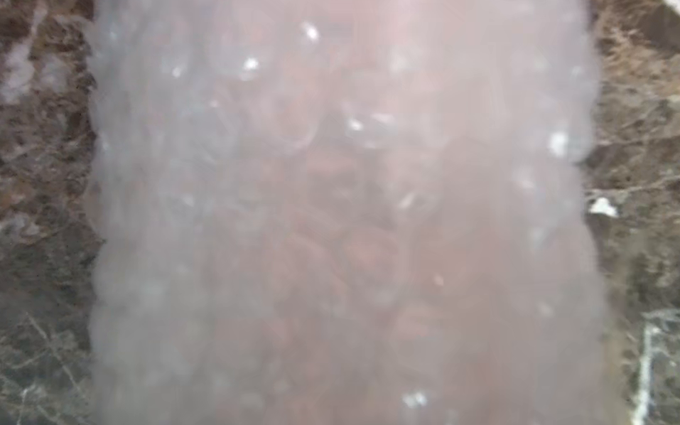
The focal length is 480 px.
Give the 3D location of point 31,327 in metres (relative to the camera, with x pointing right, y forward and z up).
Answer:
(-0.086, 0.134, -0.030)

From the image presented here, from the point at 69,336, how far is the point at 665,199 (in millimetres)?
192

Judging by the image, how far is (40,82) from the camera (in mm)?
134

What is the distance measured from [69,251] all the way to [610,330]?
0.556 ft

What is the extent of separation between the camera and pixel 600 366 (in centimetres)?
15.7

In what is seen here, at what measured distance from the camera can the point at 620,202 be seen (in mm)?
159

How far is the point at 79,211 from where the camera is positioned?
13.6cm

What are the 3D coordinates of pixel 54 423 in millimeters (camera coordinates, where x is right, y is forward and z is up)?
(-80, 135, -56)

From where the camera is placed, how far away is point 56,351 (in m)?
0.135

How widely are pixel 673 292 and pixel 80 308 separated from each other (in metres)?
0.188

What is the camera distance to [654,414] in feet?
0.528

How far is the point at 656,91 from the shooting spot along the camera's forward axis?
16.1cm

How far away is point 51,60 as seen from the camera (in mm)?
134

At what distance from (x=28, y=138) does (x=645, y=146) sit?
191 mm

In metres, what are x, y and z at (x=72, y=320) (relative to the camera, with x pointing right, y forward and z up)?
(-0.076, 0.135, -0.028)

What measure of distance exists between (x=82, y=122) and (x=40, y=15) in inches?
1.19

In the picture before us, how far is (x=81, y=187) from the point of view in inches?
5.34
